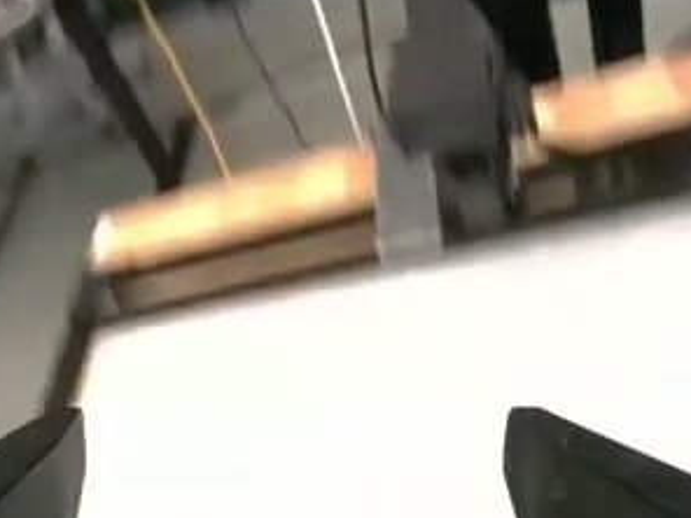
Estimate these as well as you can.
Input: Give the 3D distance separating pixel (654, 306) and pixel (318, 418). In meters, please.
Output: Looks like 0.229 m.
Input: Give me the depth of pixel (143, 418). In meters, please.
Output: It's 0.576 m away.
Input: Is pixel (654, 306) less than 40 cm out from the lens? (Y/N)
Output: N.
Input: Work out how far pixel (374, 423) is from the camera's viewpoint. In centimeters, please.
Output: Pixel (374, 423) sits about 51.4 cm away.
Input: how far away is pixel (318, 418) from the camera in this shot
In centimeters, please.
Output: Looks like 52.9 cm.
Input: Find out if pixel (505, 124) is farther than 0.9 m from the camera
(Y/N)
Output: N.
